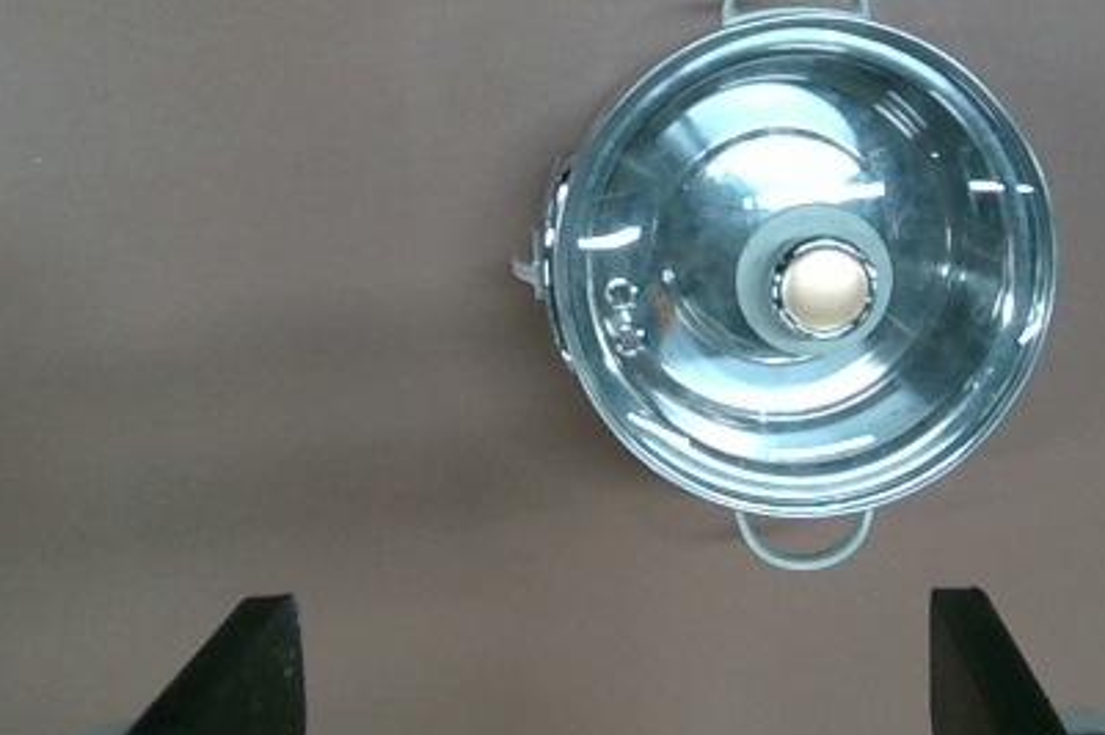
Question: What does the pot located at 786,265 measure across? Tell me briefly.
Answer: Around 0.249m, I'd say.

